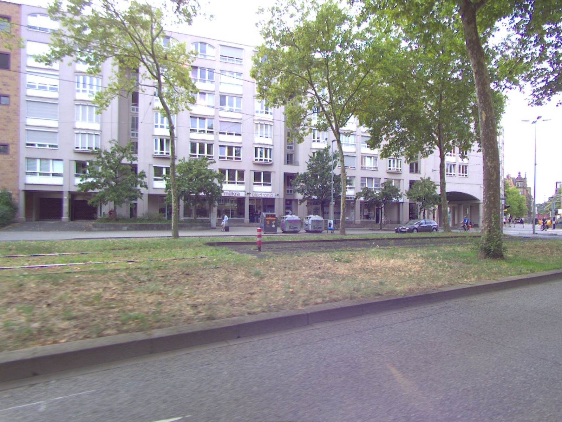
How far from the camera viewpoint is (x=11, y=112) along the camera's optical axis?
33.2 metres

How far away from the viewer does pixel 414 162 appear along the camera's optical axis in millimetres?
51815

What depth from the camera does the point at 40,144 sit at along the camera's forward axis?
3431cm

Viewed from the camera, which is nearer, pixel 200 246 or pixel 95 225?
pixel 200 246

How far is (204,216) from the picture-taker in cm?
4109

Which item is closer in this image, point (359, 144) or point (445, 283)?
point (445, 283)

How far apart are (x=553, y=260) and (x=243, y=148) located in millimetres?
33971

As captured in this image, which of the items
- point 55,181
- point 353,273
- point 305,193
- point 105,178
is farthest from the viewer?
point 305,193

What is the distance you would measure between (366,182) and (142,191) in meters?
27.6

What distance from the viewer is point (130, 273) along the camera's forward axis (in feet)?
21.8

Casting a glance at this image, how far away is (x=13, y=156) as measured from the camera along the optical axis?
33.2 m

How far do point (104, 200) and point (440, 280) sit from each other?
30.3 metres

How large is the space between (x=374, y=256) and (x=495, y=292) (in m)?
3.37

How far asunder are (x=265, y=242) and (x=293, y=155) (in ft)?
95.7

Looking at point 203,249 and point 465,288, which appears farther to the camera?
point 203,249

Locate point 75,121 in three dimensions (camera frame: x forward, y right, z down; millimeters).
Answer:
(34670, -20214, -8428)

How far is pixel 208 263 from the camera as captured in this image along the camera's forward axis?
827 cm

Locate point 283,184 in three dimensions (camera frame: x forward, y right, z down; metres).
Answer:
(43.99, 0.37, -3.18)

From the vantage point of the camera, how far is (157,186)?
3730 centimetres

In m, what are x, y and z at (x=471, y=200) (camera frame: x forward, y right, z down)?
(62.90, 35.20, -1.90)

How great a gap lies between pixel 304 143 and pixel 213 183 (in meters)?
14.8

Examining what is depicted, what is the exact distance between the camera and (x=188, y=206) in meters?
42.6

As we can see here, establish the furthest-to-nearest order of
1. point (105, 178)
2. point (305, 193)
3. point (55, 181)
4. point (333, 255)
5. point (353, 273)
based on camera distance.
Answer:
point (305, 193)
point (55, 181)
point (105, 178)
point (333, 255)
point (353, 273)
